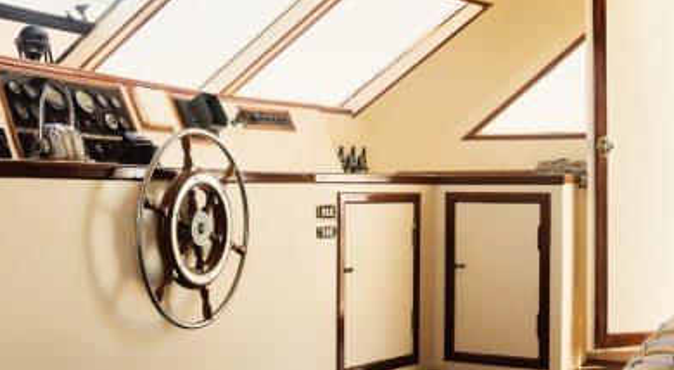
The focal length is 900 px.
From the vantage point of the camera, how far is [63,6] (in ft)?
11.1

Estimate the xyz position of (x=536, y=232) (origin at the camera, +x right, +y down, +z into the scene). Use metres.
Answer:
(0.96, 0.23, 4.39)

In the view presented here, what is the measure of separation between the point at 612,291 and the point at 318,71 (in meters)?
1.90

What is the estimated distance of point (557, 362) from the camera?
4332 mm

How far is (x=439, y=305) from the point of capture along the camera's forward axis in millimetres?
4590

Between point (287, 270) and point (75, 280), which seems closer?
point (75, 280)

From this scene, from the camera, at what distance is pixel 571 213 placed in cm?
457

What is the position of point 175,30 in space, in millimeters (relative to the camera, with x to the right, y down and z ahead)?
(-728, -697, 4003)

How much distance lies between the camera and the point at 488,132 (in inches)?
206

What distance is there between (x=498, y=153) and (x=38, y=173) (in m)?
3.33

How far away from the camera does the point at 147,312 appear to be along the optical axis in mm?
2757

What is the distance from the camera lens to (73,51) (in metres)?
3.50

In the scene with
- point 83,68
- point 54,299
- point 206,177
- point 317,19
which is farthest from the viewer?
point 317,19

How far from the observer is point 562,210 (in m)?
4.37

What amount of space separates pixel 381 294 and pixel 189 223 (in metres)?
1.62

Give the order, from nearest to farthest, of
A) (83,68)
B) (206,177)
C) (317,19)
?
(206,177) < (83,68) < (317,19)

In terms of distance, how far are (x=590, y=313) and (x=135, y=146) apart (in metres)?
2.57

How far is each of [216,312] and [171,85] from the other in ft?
4.27

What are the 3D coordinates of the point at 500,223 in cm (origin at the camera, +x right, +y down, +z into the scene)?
(80, 19, 447)

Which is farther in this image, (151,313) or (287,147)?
(287,147)

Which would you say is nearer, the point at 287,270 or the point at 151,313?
the point at 151,313

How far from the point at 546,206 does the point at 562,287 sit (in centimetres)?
39

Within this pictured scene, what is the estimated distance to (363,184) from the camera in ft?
13.4
